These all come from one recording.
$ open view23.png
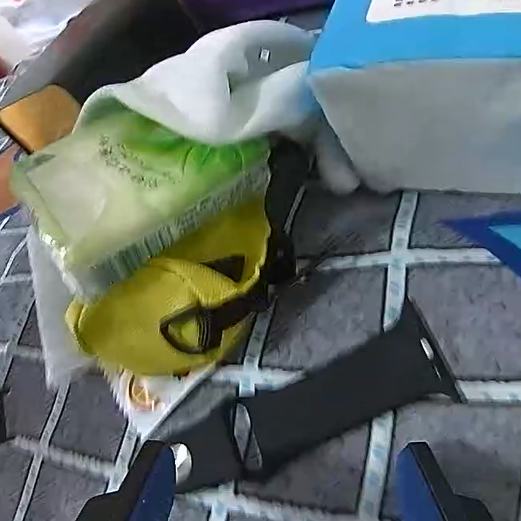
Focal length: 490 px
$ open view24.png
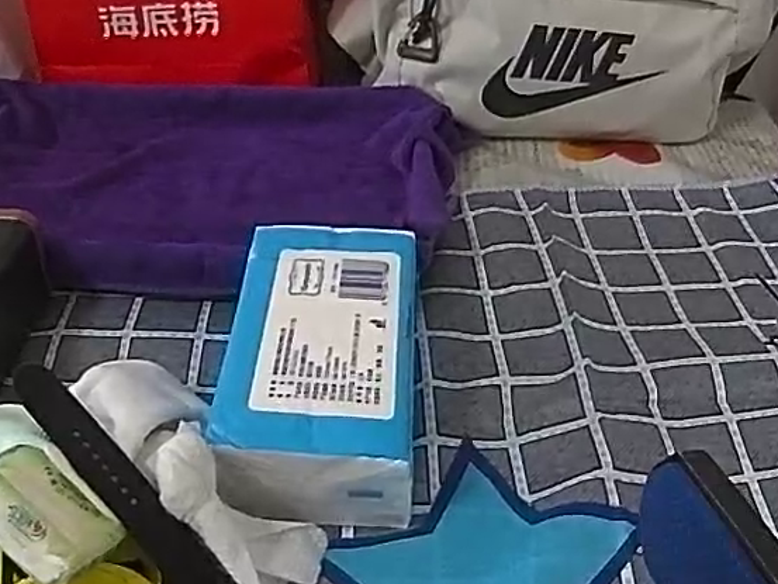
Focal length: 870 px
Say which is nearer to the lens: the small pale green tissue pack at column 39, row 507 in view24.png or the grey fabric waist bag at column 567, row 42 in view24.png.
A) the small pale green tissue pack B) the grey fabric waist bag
A)
